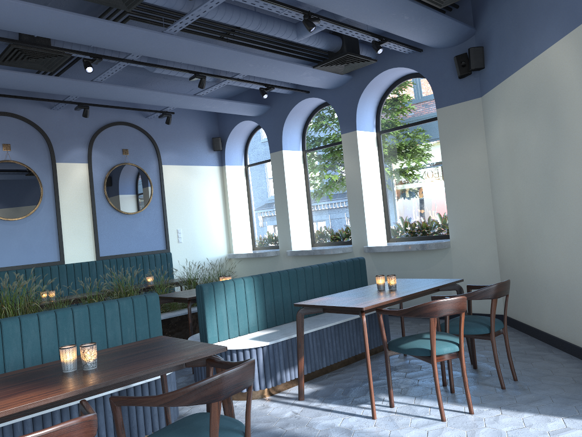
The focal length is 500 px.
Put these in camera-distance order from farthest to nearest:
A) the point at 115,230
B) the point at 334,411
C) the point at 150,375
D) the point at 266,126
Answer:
the point at 266,126 > the point at 115,230 > the point at 334,411 > the point at 150,375

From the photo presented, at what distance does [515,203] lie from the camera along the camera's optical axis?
531 centimetres

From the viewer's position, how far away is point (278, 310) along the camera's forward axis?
474cm

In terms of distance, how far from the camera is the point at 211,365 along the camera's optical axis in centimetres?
257

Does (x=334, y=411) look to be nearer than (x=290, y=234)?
Yes

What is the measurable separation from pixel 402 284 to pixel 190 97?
15.1 feet

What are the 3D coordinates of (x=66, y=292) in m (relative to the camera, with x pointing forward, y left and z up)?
(7.46, 3.32, -1.10)

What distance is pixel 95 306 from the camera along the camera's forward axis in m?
3.56

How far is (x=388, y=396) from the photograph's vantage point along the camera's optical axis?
12.6ft

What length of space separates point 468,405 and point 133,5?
4.11 m

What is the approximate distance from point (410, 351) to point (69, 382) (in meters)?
2.15

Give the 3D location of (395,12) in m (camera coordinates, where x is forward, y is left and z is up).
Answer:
(5.03, -1.04, 2.06)

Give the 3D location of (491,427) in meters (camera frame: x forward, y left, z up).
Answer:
(3.12, -1.24, -1.29)

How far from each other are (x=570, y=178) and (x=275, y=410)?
3.05 m

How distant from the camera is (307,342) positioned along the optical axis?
4.39 m

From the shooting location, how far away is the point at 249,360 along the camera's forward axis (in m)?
2.18

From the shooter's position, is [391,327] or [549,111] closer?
[549,111]

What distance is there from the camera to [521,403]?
136 inches

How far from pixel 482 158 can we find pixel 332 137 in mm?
2877

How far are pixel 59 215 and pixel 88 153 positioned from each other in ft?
3.54

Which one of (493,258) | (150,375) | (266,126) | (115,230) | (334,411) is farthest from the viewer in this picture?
(266,126)

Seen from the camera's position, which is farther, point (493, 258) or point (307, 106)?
point (307, 106)

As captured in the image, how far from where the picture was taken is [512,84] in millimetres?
5123
